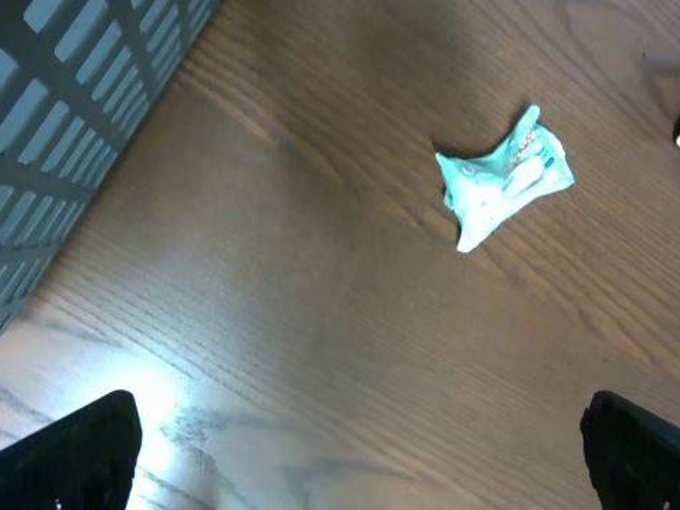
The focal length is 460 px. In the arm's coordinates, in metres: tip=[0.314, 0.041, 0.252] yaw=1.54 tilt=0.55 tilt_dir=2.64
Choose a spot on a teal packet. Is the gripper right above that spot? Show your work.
Teal packet: at (497, 182)
Spot straight below the gripper: (263, 310)
Offset right in the image ≈ 0.176 m
Offset up in the image ≈ 0.100 m
Image right, in the arm's axes = (cos(yaw), sin(yaw)) = (cos(1.54), sin(1.54)) = (0.031, 1.000)
Image up, in the arm's axes = (-sin(yaw), cos(yaw)) = (-1.000, 0.031)
Move = offset right × image right + offset up × image up = 0.176 × (0.031, 1.000) + 0.100 × (-1.000, 0.031) = (-0.095, 0.179) m
New position = tip + move = (0.314, 0.041) + (-0.095, 0.179) = (0.219, 0.220) m
Distance to move = √((-0.095)² + 0.179²) = 0.203 m
Lined up (within 0.02 m)? 0.203 ≥ 0.02, so no
